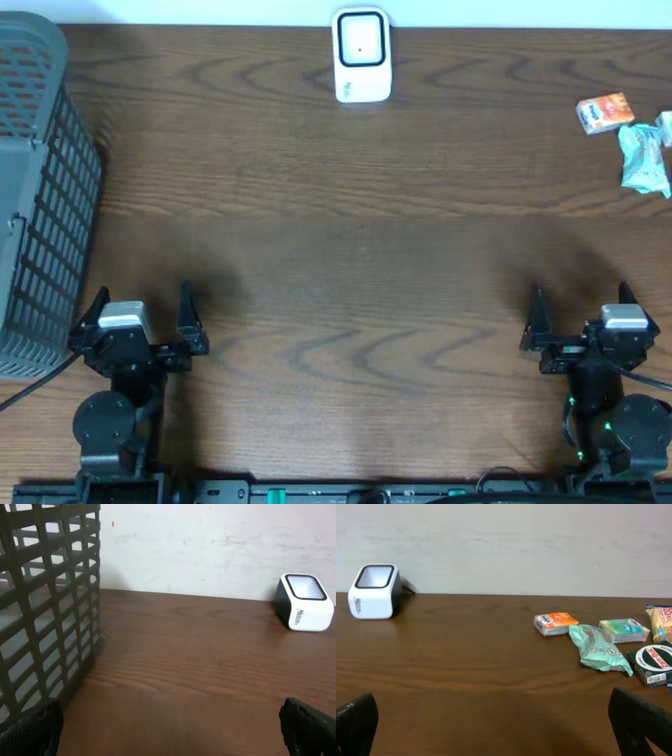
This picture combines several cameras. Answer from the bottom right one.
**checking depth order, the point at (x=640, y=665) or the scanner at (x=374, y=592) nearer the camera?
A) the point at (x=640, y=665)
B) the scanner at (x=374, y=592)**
A

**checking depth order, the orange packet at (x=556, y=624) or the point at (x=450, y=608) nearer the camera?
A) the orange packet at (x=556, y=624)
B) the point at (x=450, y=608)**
A

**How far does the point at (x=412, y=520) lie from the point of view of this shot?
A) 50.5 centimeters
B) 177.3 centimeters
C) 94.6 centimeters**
A

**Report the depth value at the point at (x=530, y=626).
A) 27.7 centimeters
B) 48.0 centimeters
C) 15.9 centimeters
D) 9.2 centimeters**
B

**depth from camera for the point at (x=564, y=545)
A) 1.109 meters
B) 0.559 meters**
B

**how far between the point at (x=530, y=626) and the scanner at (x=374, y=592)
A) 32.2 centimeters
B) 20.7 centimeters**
A

